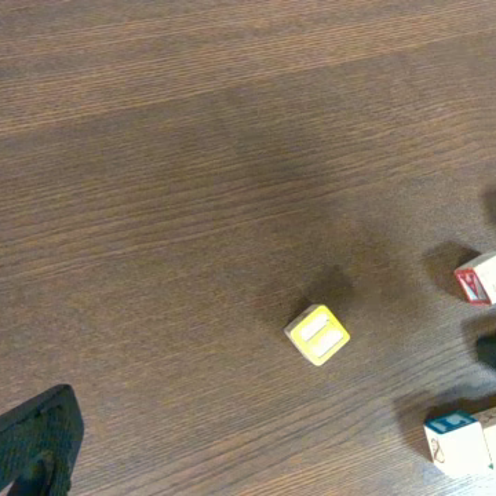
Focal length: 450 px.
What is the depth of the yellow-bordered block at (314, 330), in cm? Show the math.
Actual size ~ 3.3 cm
Opposite edges: (301, 314), (333, 353)
Size in the image = sqrt((333 - 301)**2 + (353 - 314)**2) = 50 px
Depth = focal length * actual size / size in the image = 450 * 3.3 / 50 = 29.7 cm
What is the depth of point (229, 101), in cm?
33.4
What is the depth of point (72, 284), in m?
0.299
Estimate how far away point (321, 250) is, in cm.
33.2
